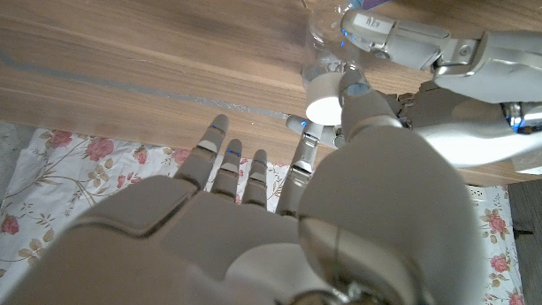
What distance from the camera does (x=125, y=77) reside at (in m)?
0.30

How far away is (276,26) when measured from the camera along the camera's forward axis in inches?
8.45

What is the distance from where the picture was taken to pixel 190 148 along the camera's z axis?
0.56m

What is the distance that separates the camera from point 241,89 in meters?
0.31

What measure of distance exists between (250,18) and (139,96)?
0.834ft

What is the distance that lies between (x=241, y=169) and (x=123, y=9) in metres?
0.43

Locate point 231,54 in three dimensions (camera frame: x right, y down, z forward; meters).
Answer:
(-0.050, -0.114, 0.252)

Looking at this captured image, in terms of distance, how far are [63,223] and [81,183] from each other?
0.292 ft

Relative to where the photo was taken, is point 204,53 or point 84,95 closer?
point 204,53

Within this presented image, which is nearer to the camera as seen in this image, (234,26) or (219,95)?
(234,26)

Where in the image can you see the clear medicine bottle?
(328,49)

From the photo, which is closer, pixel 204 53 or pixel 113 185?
pixel 204 53

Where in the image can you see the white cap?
(325, 106)

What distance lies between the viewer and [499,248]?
70.1cm

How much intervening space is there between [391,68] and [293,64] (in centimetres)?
12.5

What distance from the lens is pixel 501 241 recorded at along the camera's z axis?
2.325 feet

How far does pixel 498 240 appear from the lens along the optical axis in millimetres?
708

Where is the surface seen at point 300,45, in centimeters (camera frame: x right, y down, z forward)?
(3.4, -11.5, 23.3)

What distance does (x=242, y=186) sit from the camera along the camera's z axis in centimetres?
58.2
